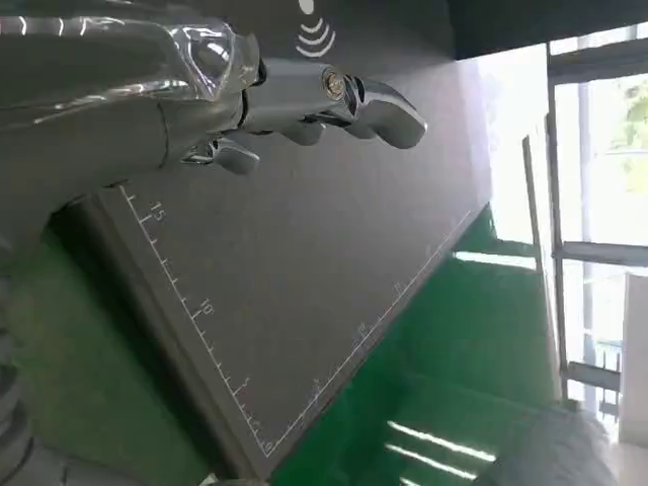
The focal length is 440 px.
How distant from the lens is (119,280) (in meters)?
0.164

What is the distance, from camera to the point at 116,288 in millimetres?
167

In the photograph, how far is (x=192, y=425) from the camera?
20.1cm

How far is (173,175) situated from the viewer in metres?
0.174

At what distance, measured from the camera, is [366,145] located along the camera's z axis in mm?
277

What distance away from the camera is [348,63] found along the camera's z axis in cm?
25.8

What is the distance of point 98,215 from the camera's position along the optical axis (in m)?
0.153

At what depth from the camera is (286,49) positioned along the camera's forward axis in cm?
21.6
